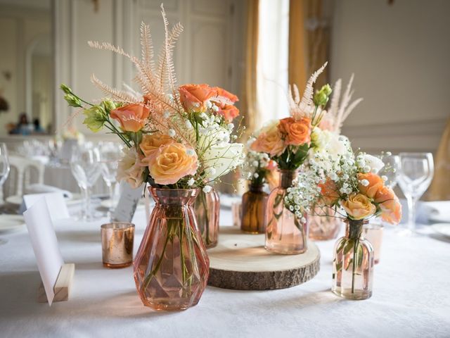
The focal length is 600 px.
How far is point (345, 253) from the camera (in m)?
0.88
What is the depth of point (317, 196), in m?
0.91
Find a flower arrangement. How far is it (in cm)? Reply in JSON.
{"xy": [165, 122], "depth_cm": 79.9}
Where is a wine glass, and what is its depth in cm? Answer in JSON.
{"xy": [414, 181], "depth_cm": 131.6}
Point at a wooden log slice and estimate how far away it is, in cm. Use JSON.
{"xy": [256, 263], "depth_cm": 93.6}
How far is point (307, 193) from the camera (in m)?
0.90
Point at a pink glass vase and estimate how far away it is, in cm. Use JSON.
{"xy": [171, 254], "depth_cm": 80.5}
